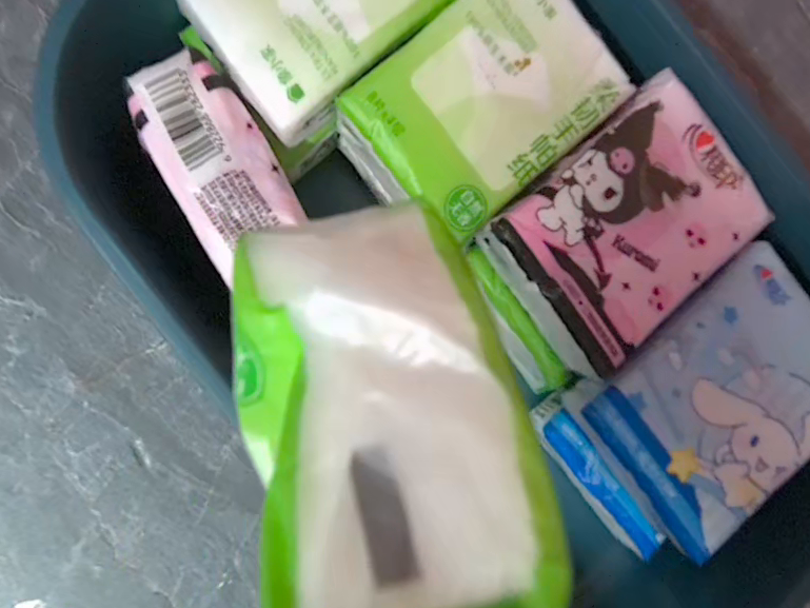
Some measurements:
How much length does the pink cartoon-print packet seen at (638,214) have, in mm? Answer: ~73 mm.
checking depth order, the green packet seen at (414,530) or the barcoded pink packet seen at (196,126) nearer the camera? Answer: The green packet.
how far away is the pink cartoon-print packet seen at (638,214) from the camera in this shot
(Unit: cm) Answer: ~20.5 cm.
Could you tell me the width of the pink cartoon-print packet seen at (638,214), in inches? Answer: ~2.0 in.
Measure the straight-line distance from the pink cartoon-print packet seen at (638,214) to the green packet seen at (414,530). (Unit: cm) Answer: ~16.2 cm.
